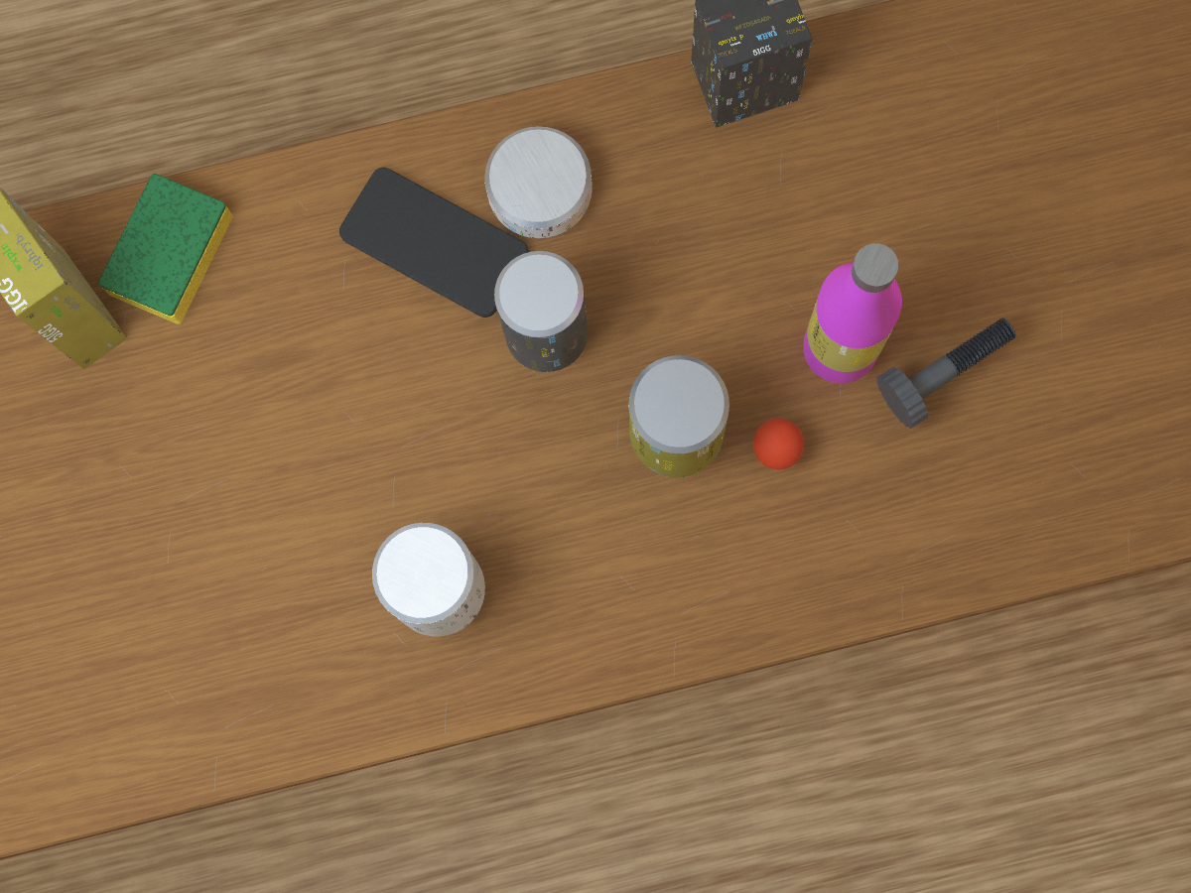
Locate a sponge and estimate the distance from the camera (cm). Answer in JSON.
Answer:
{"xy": [166, 248], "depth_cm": 149.8}

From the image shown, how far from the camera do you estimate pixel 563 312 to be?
1.388m

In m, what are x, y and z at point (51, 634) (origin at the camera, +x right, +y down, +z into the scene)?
(-0.425, 0.147, 1.475)

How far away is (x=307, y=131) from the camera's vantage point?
2.353 m

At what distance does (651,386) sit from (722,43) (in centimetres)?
26.6

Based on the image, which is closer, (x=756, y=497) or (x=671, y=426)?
(x=671, y=426)

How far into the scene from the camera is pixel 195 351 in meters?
1.515

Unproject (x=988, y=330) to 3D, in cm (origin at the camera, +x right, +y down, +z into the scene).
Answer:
(30.6, -9.0, 147.2)

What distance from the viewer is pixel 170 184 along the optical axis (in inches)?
59.37

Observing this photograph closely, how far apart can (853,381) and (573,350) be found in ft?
0.737

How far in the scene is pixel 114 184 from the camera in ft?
7.696

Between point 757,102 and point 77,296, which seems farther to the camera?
point 757,102

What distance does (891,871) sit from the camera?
7.108ft

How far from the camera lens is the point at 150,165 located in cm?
234.9

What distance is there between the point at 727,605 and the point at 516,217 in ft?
1.139

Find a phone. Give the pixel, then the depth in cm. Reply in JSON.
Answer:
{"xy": [430, 240], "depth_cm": 151.9}

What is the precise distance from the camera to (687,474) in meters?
1.475
